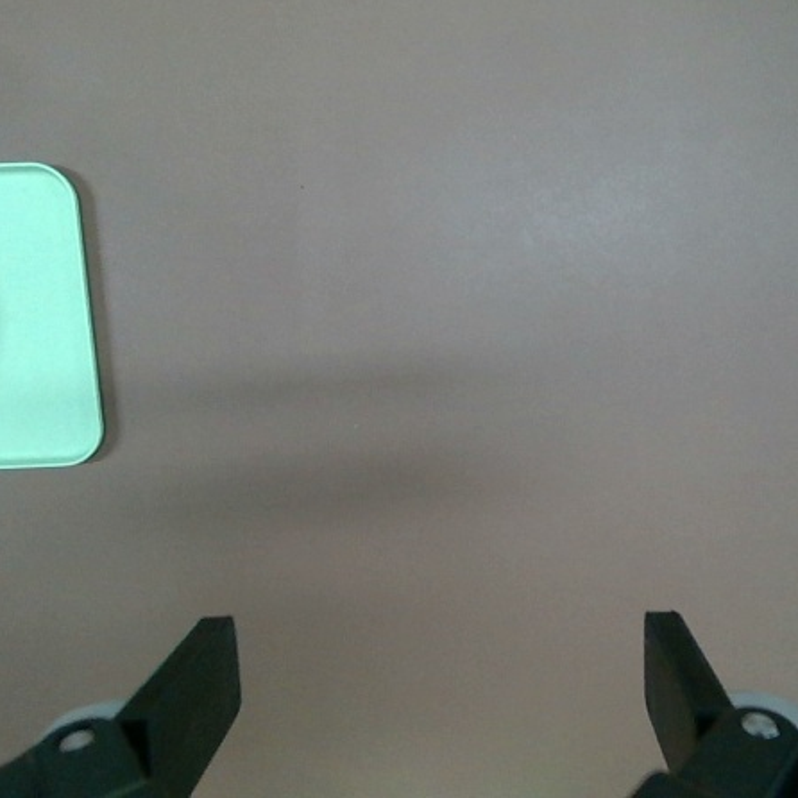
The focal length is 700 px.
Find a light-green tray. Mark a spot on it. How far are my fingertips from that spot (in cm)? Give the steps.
Where the fingertips would meet: at (442, 623), depth ≈ 16.4 cm
Light-green tray: at (11, 399), depth ≈ 61.5 cm
Forward = object depth - fingertip depth = 61.5 - 16.4 = 45.1 cm
Right of the fingertips ≈ -41.6 cm
Down from the fingertips ≈ -3.4 cm
Straight-line distance = sqrt(forward^2 + right^2 + down^2) = sqrt(45.1^2 + (-41.6)^2 + (-3.4)^2) = 61.5 cm
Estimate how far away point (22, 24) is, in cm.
57.8
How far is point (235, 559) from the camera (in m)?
0.65
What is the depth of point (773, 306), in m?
0.62
